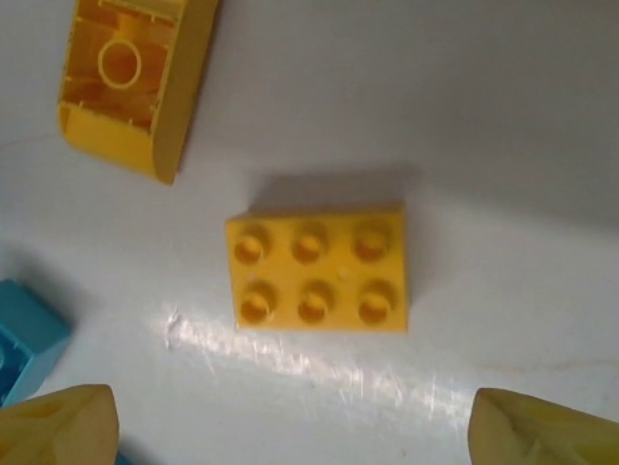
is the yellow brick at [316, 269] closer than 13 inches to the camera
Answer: yep
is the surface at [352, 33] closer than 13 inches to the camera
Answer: yep
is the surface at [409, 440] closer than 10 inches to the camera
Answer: yep
